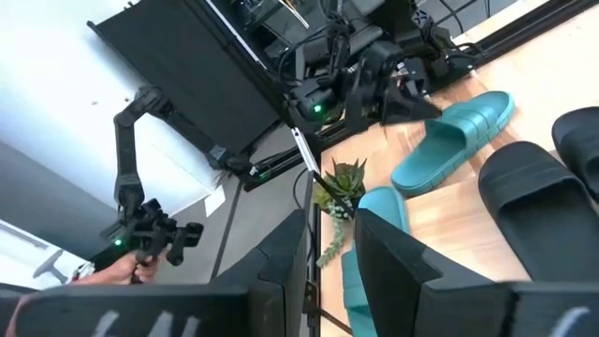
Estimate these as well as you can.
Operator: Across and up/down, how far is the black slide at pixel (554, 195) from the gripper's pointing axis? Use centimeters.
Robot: Right: 27.2 centimeters; down: 9.3 centimeters
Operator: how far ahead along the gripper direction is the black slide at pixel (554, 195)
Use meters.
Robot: 0.215 meters
